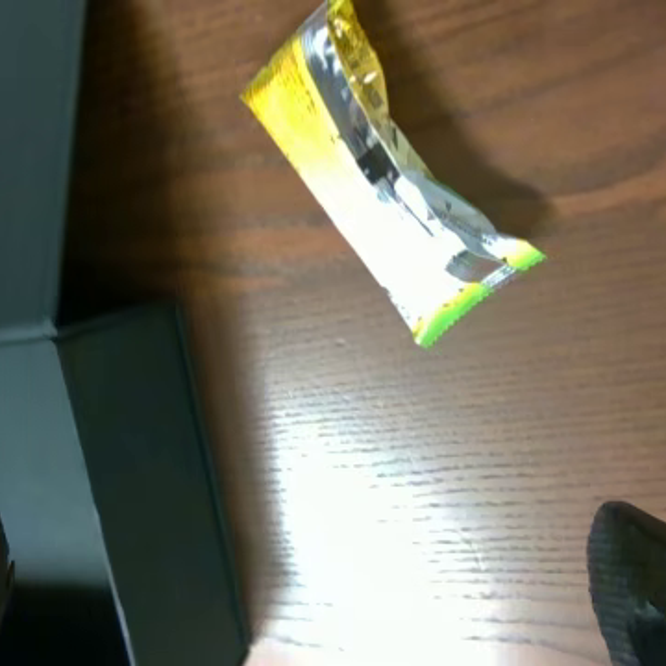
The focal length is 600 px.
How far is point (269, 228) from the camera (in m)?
0.248
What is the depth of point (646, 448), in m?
0.220
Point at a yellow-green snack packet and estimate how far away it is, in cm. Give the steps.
Location: (431, 248)
Endpoints: (285, 42), (480, 299)
Span in pixels = √((480 − 285)² + (299 − 42)²) = 323 px
Physical span ≈ 11.0 cm
Distance = focal length × physical span / span in pixels = 600 × 11.0 / 323 = 20.4 cm
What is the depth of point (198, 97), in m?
0.245
